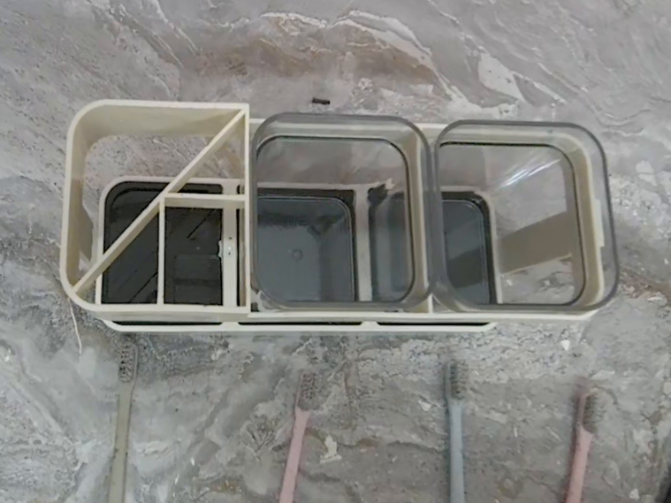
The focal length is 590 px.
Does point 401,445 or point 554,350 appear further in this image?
point 554,350

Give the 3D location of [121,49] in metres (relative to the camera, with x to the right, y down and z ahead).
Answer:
(-0.131, -0.114, 0.342)

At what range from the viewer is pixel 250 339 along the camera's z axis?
33.5 centimetres

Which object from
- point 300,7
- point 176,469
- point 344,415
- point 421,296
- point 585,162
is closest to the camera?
point 421,296

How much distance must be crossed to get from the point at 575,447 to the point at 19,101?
0.373 meters

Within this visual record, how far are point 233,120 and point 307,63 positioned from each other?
5.95 inches

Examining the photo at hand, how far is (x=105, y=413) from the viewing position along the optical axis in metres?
0.308

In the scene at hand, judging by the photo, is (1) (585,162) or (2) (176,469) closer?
(1) (585,162)

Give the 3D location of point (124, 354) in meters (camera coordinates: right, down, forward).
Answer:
(-0.117, 0.053, 0.311)

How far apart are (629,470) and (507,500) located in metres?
0.077

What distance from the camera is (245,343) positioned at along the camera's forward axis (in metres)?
0.334

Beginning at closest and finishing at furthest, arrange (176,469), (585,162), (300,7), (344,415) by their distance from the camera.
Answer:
(585,162) → (176,469) → (344,415) → (300,7)

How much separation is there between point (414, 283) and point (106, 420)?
18.0 cm

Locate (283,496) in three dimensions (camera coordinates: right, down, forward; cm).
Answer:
(-3.1, 12.3, 32.1)

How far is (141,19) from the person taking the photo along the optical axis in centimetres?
34.8

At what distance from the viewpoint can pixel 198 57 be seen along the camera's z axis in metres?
0.353

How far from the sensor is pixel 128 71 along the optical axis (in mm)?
341

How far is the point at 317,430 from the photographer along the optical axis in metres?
0.336

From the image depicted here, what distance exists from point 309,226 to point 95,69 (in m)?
0.156

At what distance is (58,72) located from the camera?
330 millimetres

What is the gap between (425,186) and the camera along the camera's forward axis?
0.253 meters

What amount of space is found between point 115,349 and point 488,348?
0.215 m

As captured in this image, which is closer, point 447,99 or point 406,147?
point 406,147
